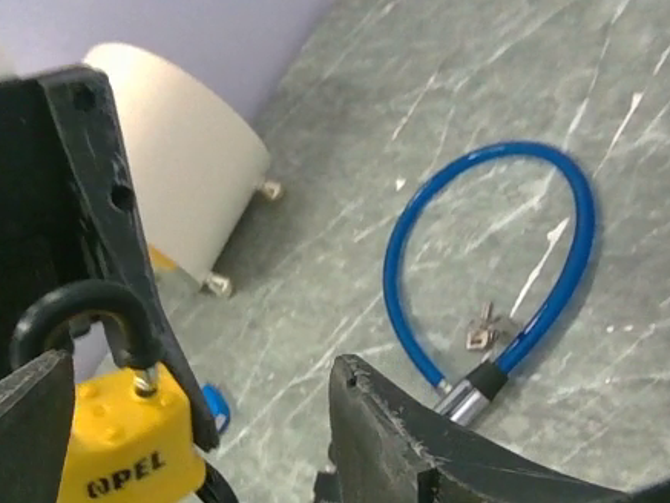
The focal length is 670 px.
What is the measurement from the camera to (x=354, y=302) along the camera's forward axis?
615 millimetres

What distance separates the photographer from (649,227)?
0.48 meters

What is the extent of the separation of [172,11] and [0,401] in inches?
32.65

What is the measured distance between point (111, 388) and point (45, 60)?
2.307 ft

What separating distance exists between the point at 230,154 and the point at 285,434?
0.29 m

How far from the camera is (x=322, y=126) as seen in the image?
0.80 metres

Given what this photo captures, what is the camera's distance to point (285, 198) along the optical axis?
77.1 centimetres

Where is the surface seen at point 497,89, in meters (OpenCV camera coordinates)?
(0.145, -0.147, 0.646)

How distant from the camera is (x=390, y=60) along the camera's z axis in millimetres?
784

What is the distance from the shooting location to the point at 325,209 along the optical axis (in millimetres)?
717

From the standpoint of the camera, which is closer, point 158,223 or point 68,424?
point 68,424

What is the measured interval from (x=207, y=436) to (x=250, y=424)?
450 mm

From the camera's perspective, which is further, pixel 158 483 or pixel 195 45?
pixel 195 45

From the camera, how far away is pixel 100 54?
667 millimetres

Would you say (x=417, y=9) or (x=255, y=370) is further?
(x=417, y=9)

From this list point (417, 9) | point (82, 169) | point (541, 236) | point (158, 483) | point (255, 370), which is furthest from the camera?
point (417, 9)

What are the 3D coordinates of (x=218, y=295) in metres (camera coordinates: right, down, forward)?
(-0.136, 0.050, 0.760)

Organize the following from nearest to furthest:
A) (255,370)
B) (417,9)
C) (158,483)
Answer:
(158,483), (255,370), (417,9)

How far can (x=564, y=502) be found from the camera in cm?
6.3

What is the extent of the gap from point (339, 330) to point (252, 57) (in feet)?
1.59

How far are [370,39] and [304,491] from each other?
0.55 m

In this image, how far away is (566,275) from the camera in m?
0.49

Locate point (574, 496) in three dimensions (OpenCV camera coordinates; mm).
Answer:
(22, 23, 66)
